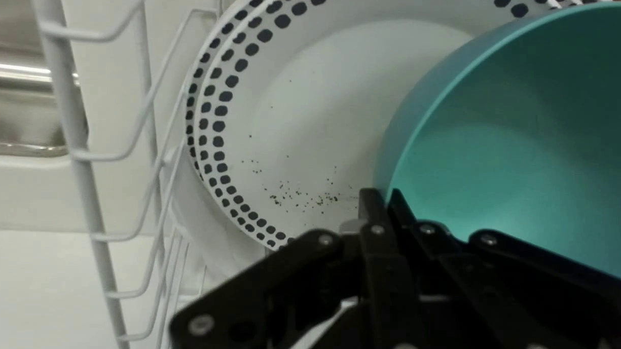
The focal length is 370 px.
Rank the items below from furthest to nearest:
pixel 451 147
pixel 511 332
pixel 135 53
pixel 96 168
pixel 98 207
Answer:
pixel 96 168
pixel 135 53
pixel 451 147
pixel 98 207
pixel 511 332

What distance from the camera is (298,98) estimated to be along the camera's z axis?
0.241 meters

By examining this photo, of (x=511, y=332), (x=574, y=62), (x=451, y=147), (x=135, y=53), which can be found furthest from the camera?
(x=135, y=53)

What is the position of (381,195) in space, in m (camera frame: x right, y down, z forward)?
(0.030, 0.009, 0.158)

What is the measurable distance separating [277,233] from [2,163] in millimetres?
269

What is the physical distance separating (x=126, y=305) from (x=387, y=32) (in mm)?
344

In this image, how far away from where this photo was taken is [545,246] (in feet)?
0.737

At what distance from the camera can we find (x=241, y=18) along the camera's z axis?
0.779 ft

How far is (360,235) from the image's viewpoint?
4.92 inches

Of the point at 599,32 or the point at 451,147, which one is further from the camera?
the point at 451,147

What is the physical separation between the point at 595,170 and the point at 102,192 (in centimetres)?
41.5

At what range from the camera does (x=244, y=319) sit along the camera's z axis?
0.288ft

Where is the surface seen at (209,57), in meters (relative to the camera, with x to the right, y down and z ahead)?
(-0.068, -0.079, 0.251)

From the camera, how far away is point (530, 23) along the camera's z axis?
0.133 metres

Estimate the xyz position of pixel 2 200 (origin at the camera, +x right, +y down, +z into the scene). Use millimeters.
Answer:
(-310, 26, 376)

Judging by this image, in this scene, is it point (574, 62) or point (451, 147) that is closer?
point (574, 62)

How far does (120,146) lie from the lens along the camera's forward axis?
35.5cm

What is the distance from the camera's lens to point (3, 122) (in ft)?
1.244

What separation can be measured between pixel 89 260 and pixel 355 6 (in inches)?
14.50

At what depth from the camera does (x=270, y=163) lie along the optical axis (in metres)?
0.276

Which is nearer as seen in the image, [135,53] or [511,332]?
[511,332]

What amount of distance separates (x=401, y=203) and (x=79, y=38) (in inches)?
4.82

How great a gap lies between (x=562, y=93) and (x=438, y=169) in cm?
7.3
